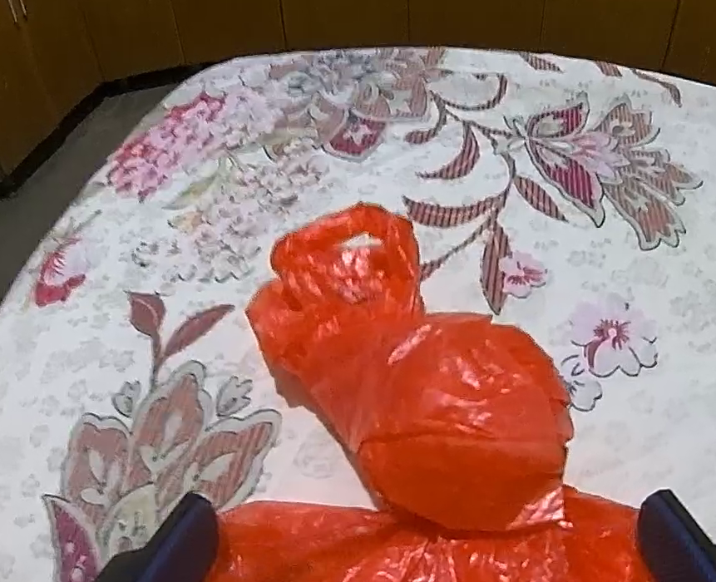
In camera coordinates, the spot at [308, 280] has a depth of 0.131 meters.
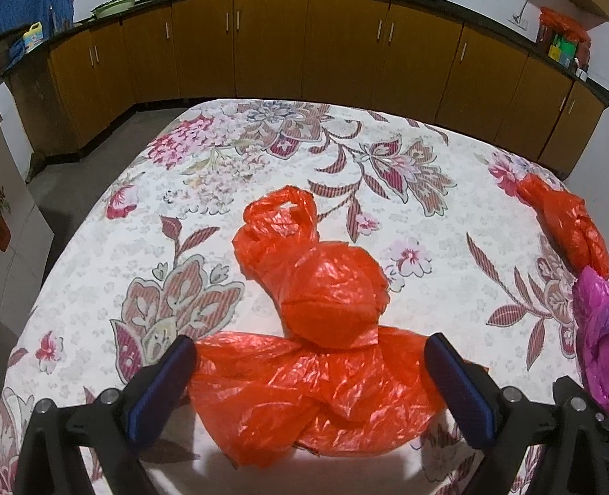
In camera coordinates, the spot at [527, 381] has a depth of 0.108 meters.
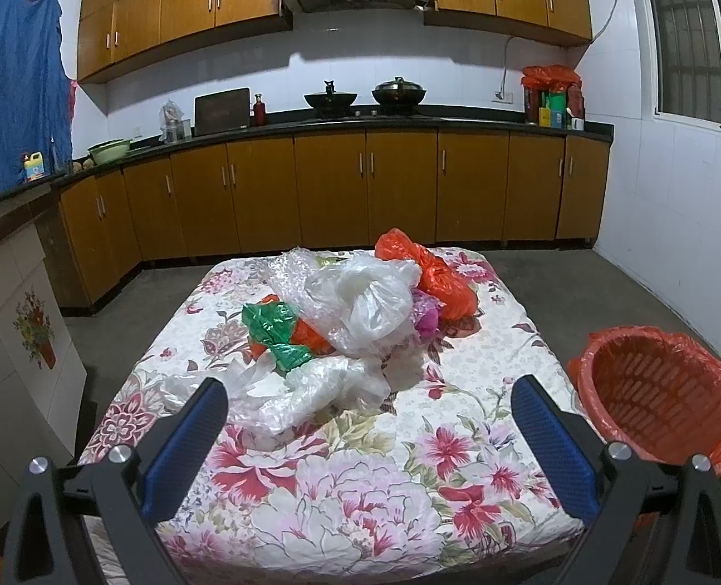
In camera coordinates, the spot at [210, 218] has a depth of 1.826 meters.
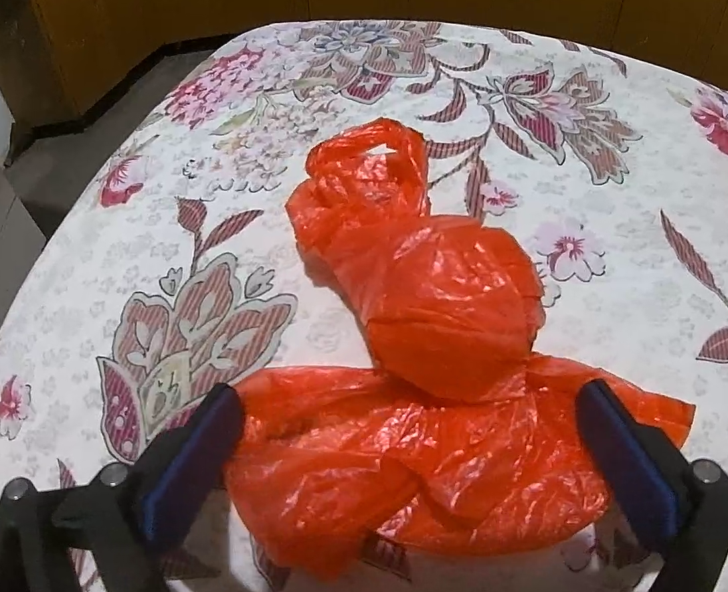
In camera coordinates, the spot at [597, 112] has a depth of 0.186 meters.
